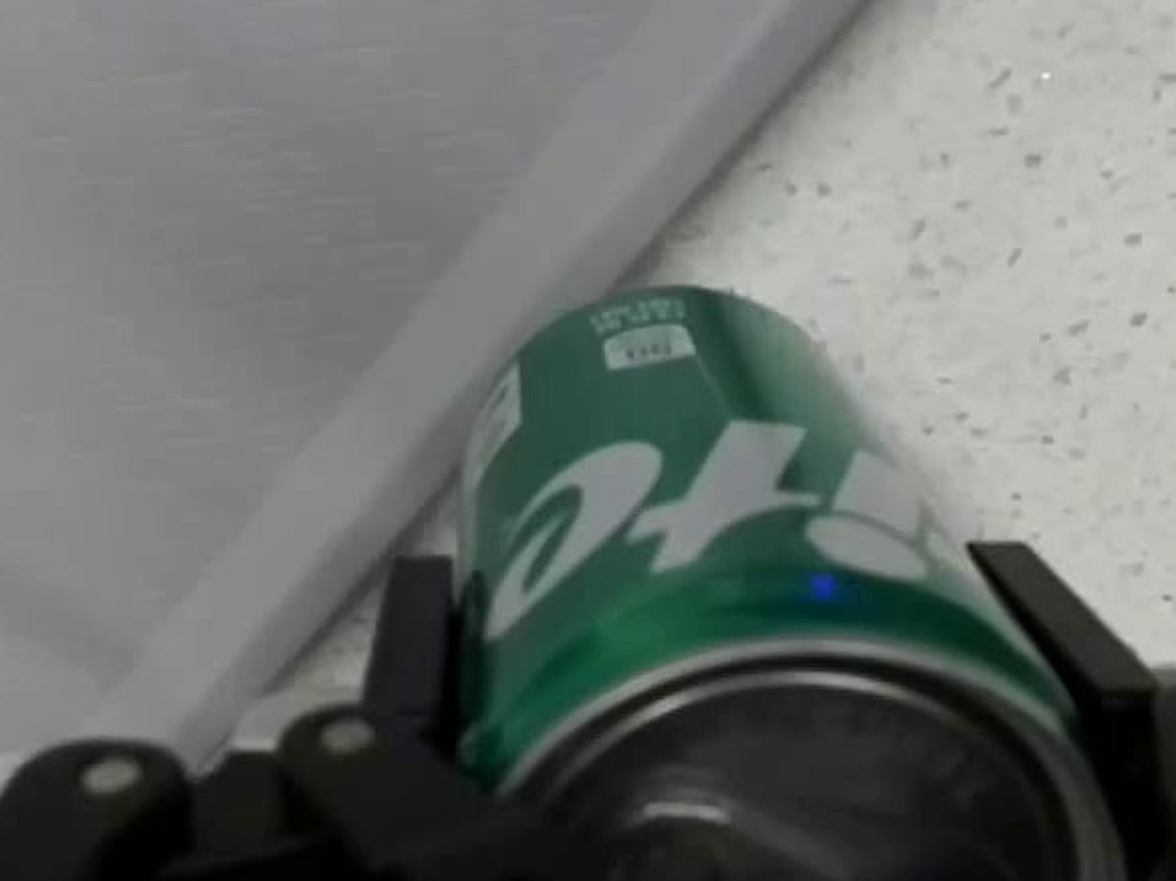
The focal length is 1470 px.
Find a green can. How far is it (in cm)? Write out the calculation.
Location: (759, 694)
Endpoints: (465, 628), (1006, 614)
Size in pixels = sqrt((1006 - 465)^2 + (628 - 614)^2) = 541 px
Real size: about 5.1 cm
Depth = focal length * real size / size in pixels = 1470 * 5.1 / 541 = 13.9 cm
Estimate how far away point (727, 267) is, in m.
0.248
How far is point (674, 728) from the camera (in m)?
0.128
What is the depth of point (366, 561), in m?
0.259
